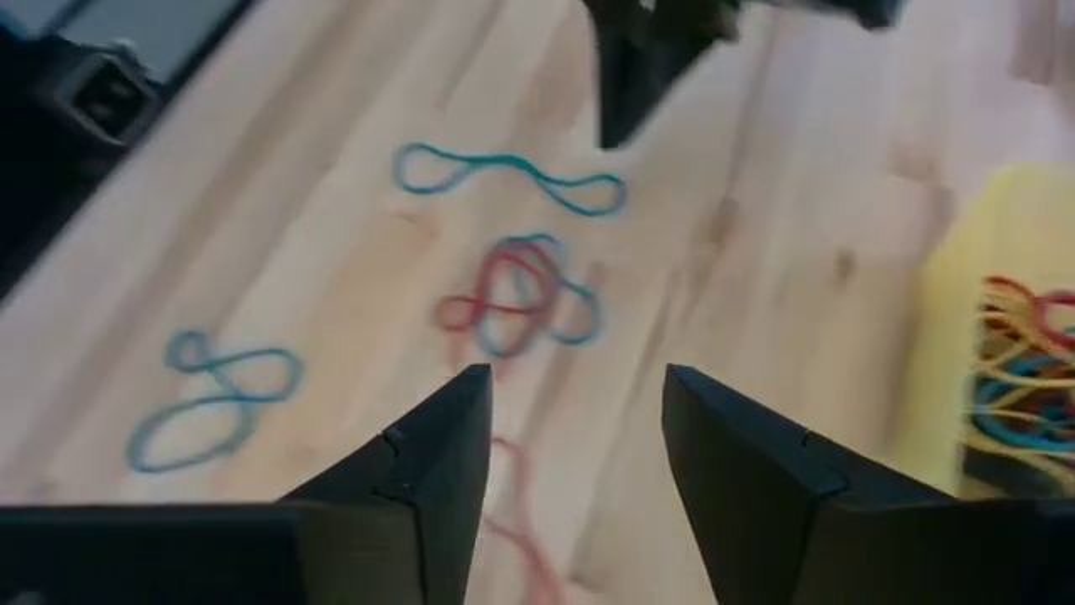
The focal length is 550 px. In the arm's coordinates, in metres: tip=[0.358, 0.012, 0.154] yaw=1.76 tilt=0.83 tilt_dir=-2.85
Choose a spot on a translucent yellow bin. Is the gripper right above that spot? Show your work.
Translucent yellow bin: at (1010, 241)
Going straight down, the gripper lands at: (596, 496)
Error right in the image ≈ 0.205 m
Error up in the image ≈ 0.110 m
Image right, in the arm's axes = (cos(yaw), sin(yaw)) = (cos(1.76), sin(1.76)) = (-0.188, 0.982)
Image up, in the arm's axes = (-sin(yaw), cos(yaw)) = (-0.982, -0.188)
Move = error right × image right + error up × image up = 0.205 × (-0.188, 0.982) + 0.110 × (-0.982, -0.188) = (-0.147, 0.181) m
New position = tip + move = (0.358, 0.012) + (-0.147, 0.181) = (0.211, 0.193) m
Distance to move = √((-0.147)² + 0.181²) = 0.233 m
Lined up (within 0.02 m)? 0.233 ≥ 0.02, so no
